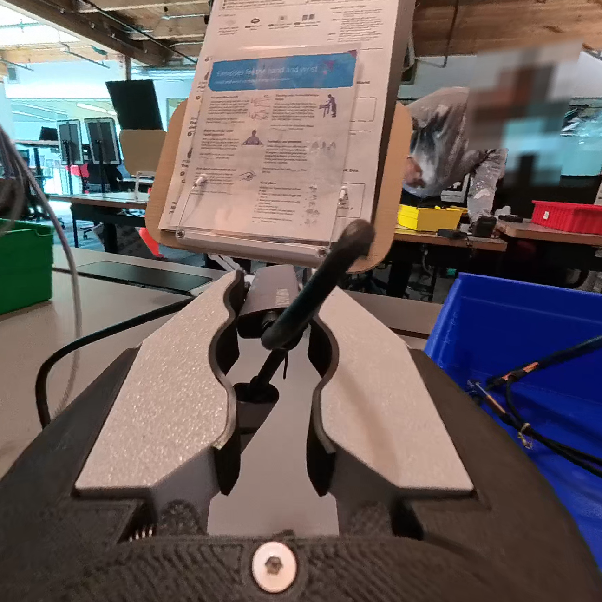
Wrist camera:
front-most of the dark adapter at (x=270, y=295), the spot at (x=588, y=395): the dark adapter at (x=270, y=295)
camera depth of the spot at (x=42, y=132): 454 centimeters
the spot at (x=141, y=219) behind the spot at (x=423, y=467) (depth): 201 centimeters
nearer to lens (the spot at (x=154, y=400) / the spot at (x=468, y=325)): the spot at (x=154, y=400)
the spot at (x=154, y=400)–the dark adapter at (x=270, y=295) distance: 6 centimeters
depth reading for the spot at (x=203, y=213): 50 centimeters
